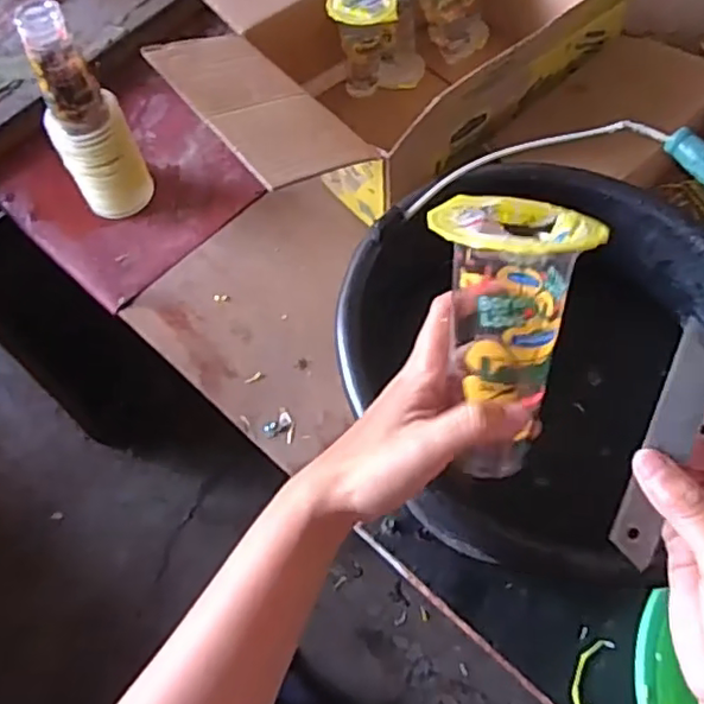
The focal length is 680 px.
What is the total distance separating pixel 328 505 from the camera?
0.315 m

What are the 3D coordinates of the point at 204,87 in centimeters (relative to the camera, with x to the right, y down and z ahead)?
(-13.7, -24.7, 60.0)

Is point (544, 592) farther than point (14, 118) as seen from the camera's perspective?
No

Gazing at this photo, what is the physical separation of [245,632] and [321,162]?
38.3cm

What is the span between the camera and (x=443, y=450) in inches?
11.50

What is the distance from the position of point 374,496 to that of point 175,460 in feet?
3.495

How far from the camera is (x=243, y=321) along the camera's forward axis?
0.683 meters

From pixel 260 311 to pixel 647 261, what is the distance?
1.181ft

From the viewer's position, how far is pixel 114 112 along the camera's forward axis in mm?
660

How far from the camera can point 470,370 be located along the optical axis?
0.305m

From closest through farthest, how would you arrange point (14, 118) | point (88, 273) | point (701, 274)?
point (701, 274), point (88, 273), point (14, 118)

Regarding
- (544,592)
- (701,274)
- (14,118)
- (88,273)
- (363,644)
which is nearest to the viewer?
(701,274)

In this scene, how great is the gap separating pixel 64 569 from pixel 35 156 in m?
0.793

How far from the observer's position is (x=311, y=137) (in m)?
0.582

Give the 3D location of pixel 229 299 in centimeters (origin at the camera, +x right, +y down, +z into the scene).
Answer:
(-12.7, -5.8, 69.3)

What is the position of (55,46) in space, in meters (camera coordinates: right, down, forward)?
(-0.264, -0.272, 0.566)

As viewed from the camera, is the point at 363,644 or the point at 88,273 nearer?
the point at 88,273

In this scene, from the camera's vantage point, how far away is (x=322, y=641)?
1.207 metres

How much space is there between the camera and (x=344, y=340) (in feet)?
1.413

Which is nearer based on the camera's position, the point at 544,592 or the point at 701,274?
the point at 701,274

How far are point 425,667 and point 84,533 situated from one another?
64.2 cm

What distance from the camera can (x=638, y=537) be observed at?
0.301m

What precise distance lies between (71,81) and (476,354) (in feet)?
1.647
